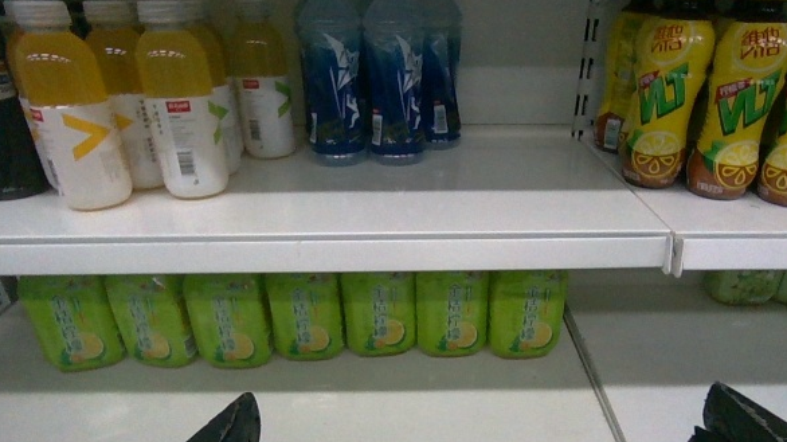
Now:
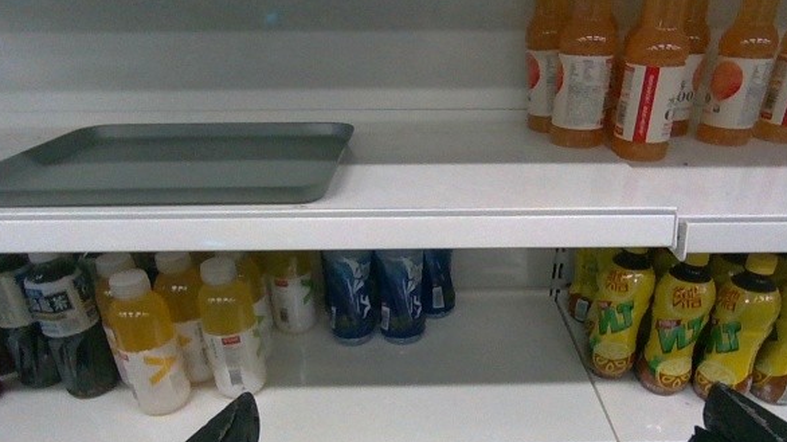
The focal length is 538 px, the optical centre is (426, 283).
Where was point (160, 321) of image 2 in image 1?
[86, 75]
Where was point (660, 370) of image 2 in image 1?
[719, 160]
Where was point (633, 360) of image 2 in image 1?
[683, 159]
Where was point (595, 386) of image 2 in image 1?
[636, 192]
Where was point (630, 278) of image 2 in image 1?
[684, 32]
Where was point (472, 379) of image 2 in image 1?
[483, 187]
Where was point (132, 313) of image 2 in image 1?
[46, 55]
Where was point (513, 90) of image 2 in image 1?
out of view
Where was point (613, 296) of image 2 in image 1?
[661, 61]
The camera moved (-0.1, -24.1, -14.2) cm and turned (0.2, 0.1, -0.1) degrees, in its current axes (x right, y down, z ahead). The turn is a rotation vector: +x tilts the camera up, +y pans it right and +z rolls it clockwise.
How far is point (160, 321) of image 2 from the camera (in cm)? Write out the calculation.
Same point in image 1: (86, 75)
Lens distortion: small
Corrected for the turn = (86, 75) rotated by (-0.2, -0.1, 0.1) degrees = (86, 76)
Parallax in y = 76 - 321 = -245 px
Pixels from centre = 76 - 283 = -207 px
Depth = (focal length * move down - pixels from centre * move ahead) / parallax = (538 * (-24.1) - (-207) * (-14.2)) / (-245) = (-12965.8 - 2939.4) / (-245) = -15905.2 / (-245) = 64.9 cm
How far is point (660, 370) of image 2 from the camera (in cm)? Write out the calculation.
Same point in image 1: (719, 160)
Lens distortion: small
Corrected for the turn = (719, 160) rotated by (-0.2, -0.1, 0.1) degrees = (718, 163)
Parallax in y = 163 - 370 = -207 px
Pixels from centre = 163 - 283 = -120 px
Depth = (focal length * move down - pixels from centre * move ahead) / parallax = (538 * (-24.1) - (-120) * (-14.2)) / (-207) = (-12965.8 - 1704) / (-207) = -14669.8 / (-207) = 70.9 cm
